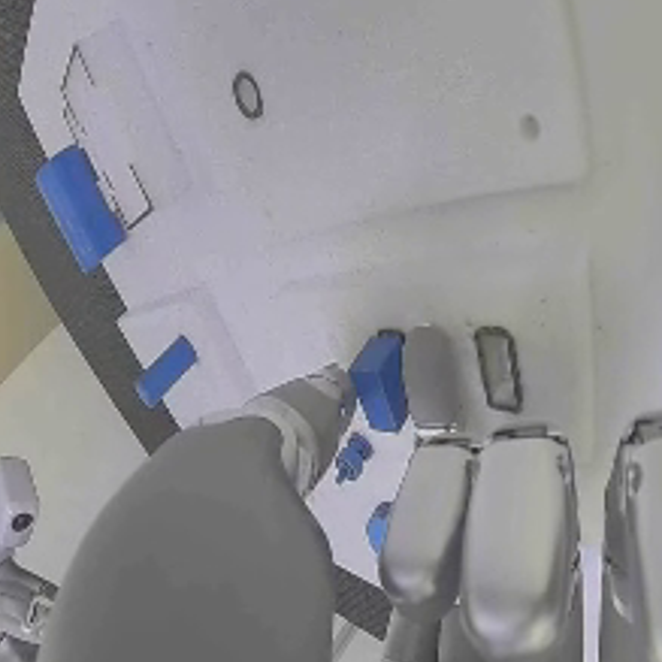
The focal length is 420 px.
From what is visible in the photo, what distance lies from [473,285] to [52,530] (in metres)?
1.55

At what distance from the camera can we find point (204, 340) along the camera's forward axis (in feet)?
0.73

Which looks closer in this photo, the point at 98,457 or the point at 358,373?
the point at 358,373

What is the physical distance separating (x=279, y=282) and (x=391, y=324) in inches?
2.19

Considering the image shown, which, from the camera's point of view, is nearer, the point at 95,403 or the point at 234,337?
the point at 234,337

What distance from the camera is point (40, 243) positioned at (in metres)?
0.43

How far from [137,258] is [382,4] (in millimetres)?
216

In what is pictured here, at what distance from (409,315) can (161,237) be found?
15.3cm

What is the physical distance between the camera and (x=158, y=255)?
0.23 metres

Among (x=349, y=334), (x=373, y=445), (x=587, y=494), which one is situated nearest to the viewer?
(x=587, y=494)

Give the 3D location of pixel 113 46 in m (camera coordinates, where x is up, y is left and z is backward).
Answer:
(0.096, 0.088, -0.148)

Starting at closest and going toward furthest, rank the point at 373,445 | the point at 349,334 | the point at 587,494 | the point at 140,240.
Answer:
the point at 587,494 → the point at 349,334 → the point at 373,445 → the point at 140,240

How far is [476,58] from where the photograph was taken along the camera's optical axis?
0.08 metres

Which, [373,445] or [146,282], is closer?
[373,445]

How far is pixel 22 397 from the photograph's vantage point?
3.866ft

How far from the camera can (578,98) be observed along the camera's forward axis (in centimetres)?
6.9

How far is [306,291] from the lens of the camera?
6.02 inches

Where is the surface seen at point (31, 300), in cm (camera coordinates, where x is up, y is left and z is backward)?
(13.4, 101.7, -123.1)

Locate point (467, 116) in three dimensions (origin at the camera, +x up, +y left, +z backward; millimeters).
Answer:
(38, -28, -83)

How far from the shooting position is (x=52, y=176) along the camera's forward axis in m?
0.21

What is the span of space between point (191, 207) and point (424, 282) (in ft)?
0.39

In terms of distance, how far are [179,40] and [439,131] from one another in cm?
9.8

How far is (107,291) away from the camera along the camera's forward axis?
13.80 inches
